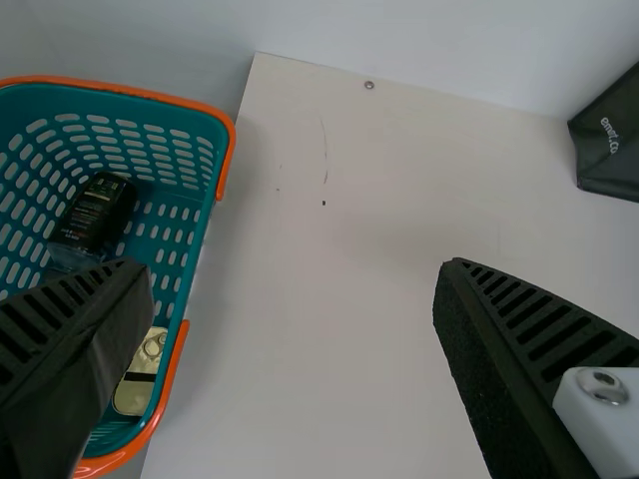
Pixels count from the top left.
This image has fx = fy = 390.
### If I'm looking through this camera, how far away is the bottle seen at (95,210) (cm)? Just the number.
50.8

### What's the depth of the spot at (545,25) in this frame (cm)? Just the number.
47.5

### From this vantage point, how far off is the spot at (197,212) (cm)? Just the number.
59.9

